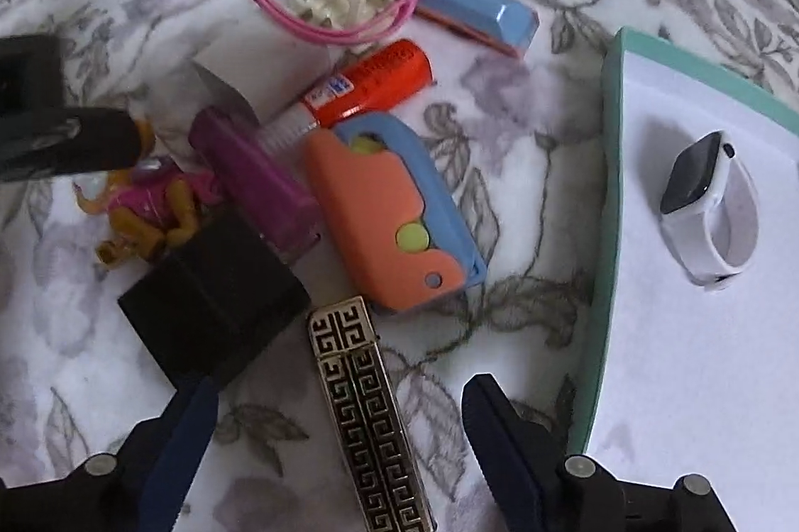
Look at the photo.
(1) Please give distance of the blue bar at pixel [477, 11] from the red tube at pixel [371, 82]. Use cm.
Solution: 5.3 centimetres.
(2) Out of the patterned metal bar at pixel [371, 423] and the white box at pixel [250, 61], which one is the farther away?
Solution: The white box.
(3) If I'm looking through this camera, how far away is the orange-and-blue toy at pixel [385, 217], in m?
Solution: 0.136 metres.
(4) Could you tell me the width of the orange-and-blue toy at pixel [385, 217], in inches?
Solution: 1.6 inches.
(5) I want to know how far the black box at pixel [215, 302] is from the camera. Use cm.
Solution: 12.9 centimetres.
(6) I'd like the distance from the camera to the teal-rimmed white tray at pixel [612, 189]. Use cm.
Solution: 12.6 centimetres.
